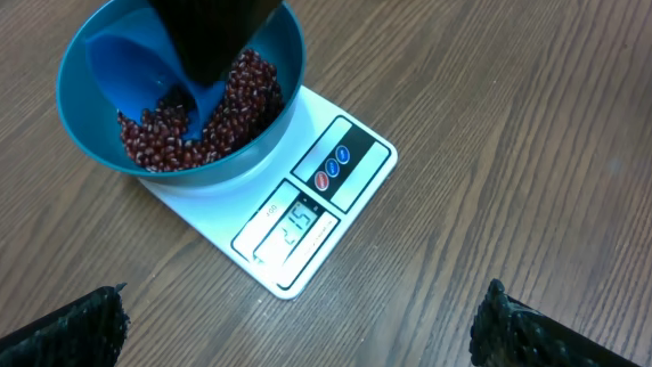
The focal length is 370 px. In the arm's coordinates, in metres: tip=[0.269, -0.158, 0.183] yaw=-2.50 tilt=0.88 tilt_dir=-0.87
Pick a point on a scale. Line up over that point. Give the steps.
Scale: at (275, 215)
Going straight down, the gripper lands at: (322, 330)
Error right in the image ~ -0.035 m
Error up in the image ~ 0.080 m
Image right, in the arm's axes = (cos(yaw), sin(yaw)) = (cos(-2.50), sin(-2.50)) = (-0.801, -0.598)
Image up, in the arm's axes = (-sin(yaw), cos(yaw)) = (0.598, -0.801)
Move = error right * image right + error up * image up = -0.035 * (-0.801, -0.598) + 0.080 * (0.598, -0.801) = (0.076, -0.043) m
Target = tip + move = (0.269, -0.158) + (0.076, -0.043) = (0.345, -0.201) m
Distance to move = sqrt(0.076**2 + (-0.043)**2) = 0.087 m
Lined up already (within 0.02 m)? 0.087 >= 0.02, so no
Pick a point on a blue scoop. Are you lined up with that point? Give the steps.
Blue scoop: at (133, 60)
Going straight down, the gripper lands at: (322, 330)
Error right in the image ~ -0.124 m
Error up in the image ~ 0.166 m
Image right, in the arm's axes = (cos(yaw), sin(yaw)) = (cos(-2.50), sin(-2.50)) = (-0.801, -0.598)
Image up, in the arm's axes = (-sin(yaw), cos(yaw)) = (0.598, -0.801)
Move = error right * image right + error up * image up = -0.124 * (-0.801, -0.598) + 0.166 * (0.598, -0.801) = (0.199, -0.059) m
Target = tip + move = (0.269, -0.158) + (0.199, -0.059) = (0.468, -0.217) m
Distance to move = sqrt(0.199**2 + (-0.059)**2) = 0.208 m
Lined up (within 0.02 m)? 0.208 >= 0.02, so no
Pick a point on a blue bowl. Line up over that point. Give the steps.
Blue bowl: at (88, 112)
Going straight down, the gripper lands at: (322, 330)
Error right in the image ~ -0.161 m
Error up in the image ~ 0.137 m
Image right, in the arm's axes = (cos(yaw), sin(yaw)) = (cos(-2.50), sin(-2.50)) = (-0.801, -0.598)
Image up, in the arm's axes = (-sin(yaw), cos(yaw)) = (0.598, -0.801)
Move = error right * image right + error up * image up = -0.161 * (-0.801, -0.598) + 0.137 * (0.598, -0.801) = (0.211, -0.013) m
Target = tip + move = (0.269, -0.158) + (0.211, -0.013) = (0.480, -0.171) m
Distance to move = sqrt(0.211**2 + (-0.013)**2) = 0.211 m
Lined up already (within 0.02 m)? 0.211 >= 0.02, so no
